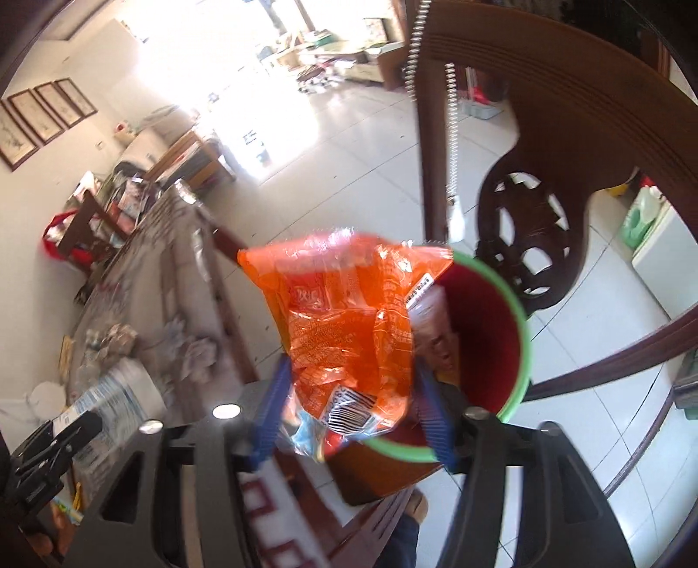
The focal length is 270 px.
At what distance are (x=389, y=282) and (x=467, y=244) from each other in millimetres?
1042

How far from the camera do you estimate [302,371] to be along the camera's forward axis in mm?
106

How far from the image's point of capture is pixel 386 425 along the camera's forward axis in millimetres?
113

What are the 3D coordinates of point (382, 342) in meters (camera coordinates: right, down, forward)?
(0.013, 0.020, 0.109)

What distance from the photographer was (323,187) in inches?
58.18

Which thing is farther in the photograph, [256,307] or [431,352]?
[256,307]

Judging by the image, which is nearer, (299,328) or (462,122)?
(299,328)

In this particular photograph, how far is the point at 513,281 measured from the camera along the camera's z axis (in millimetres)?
310

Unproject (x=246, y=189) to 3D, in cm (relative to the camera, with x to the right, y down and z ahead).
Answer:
(-77.1, -78.1, 178.8)

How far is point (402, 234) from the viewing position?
1.16 metres

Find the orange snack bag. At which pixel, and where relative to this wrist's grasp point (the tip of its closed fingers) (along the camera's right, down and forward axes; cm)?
(349, 323), offset (-0.1, -2.4, -1.7)

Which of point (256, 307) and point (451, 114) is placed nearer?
point (451, 114)

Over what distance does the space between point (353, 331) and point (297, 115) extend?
107.07 inches

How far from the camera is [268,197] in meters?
1.64

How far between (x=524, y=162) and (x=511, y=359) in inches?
8.82

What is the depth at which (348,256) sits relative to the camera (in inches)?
4.93

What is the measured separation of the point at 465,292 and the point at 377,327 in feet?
0.91

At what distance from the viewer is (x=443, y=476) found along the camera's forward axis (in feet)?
2.33
